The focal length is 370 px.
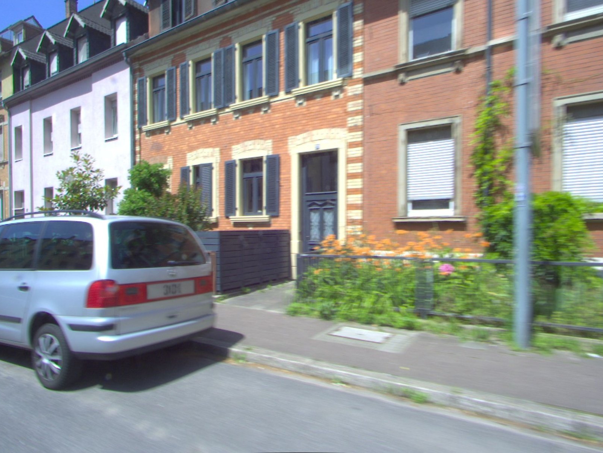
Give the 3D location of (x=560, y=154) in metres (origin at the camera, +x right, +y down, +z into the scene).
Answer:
(4.66, -1.23, 6.73)

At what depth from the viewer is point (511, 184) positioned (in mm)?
7041

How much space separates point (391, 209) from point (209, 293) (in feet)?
17.1

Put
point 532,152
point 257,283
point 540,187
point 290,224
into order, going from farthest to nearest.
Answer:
point 290,224 > point 257,283 > point 540,187 > point 532,152

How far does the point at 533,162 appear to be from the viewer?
4451mm

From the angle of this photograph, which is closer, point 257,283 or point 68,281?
point 68,281

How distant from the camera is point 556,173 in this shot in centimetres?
675

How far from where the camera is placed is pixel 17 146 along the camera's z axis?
18876 mm

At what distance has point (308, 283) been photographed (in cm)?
671

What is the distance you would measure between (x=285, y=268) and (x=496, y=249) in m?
4.93

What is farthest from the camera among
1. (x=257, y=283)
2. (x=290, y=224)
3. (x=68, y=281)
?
(x=290, y=224)

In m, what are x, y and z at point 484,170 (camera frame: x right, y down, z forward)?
(3.61, -1.07, 7.35)

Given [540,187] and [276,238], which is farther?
[276,238]

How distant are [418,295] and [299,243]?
4.70 metres

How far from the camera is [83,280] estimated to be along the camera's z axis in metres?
3.41

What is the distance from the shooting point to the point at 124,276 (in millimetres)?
3573

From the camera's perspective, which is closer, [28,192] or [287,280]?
[287,280]

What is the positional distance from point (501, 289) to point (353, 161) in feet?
14.5

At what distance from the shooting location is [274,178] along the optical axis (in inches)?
404

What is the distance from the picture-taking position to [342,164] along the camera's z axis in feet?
30.0

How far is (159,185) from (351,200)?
5997 mm

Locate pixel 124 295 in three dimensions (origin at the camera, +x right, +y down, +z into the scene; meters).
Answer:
(-1.71, 0.64, 3.56)

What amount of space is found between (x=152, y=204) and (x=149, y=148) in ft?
17.5
